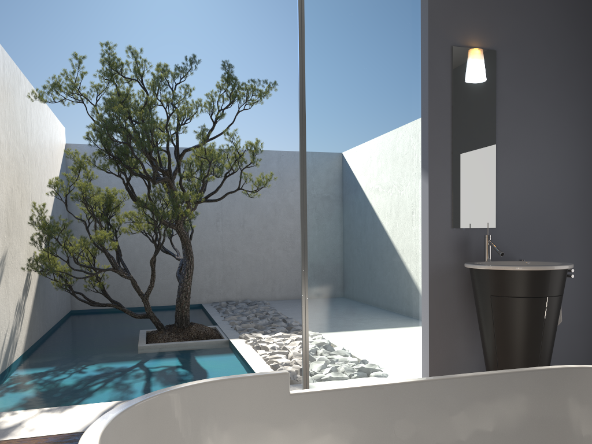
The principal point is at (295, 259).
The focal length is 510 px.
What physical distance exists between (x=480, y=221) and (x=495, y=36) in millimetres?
1334

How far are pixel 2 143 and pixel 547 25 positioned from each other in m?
4.73

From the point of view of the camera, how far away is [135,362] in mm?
5065

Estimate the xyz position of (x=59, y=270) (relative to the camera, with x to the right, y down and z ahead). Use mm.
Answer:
(-2720, 129, 5889)

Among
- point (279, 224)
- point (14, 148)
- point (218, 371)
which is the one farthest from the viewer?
point (279, 224)

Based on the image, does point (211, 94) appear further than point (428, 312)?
Yes

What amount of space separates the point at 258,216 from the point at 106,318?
10.4 ft

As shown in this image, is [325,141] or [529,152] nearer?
[325,141]

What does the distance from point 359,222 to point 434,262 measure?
23.7 inches

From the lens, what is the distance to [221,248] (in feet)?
30.0

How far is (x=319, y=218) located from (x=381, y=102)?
36.9 inches

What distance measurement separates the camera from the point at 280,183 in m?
9.41

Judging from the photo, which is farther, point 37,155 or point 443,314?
point 37,155

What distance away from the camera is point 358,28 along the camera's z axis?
11.5ft

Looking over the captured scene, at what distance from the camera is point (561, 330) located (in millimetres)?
3926

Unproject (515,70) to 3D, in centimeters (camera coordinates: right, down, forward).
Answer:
(160, -137, 373)

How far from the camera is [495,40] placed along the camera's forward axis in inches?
145

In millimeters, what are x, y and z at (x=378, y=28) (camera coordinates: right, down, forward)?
(575, -1598, 3546)

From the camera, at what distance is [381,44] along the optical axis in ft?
11.7

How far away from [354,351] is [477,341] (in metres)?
0.92

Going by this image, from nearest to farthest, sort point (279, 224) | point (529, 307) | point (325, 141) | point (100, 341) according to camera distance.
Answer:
point (529, 307), point (325, 141), point (100, 341), point (279, 224)

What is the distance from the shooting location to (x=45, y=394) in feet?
13.3

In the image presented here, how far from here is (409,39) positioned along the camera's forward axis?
3.61m
